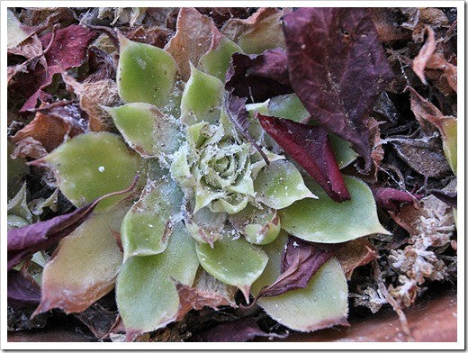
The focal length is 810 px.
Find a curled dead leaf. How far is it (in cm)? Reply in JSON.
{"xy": [204, 294], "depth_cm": 21.5}
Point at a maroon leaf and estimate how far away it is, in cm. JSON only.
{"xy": [337, 68], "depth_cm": 21.7}
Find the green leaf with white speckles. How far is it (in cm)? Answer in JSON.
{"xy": [93, 167], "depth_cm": 21.6}
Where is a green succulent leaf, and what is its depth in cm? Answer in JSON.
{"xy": [84, 263], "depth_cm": 21.8}
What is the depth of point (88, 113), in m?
0.218
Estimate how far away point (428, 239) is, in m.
0.221
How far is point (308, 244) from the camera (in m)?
0.226
